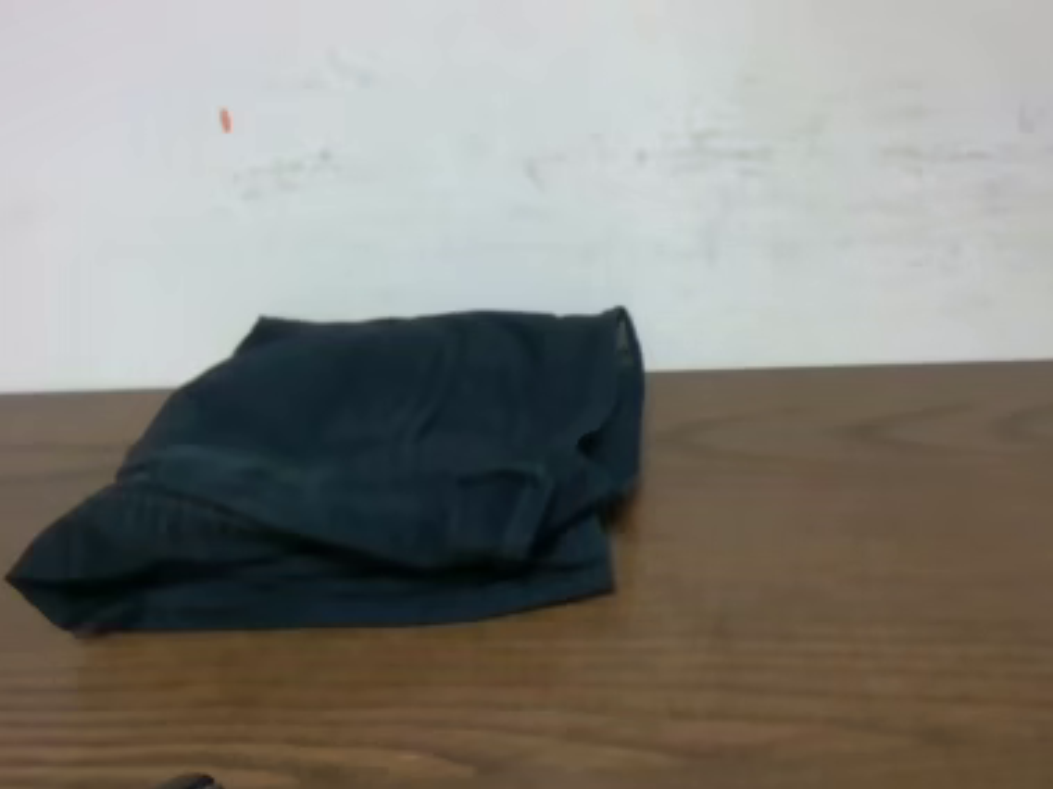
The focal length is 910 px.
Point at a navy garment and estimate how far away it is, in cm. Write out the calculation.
Location: (373, 482)
Edges: (118, 476), (637, 463)
Size in the image = sqrt((637 - 118)^2 + (476 - 463)^2) = 519 px
True size: about 23.4 cm
Distance from the camera = focal length * true size / size in the image = 910 * 23.4 / 519 = 41.0 cm
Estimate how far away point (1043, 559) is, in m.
0.427
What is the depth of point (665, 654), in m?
0.368
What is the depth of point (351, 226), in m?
0.550
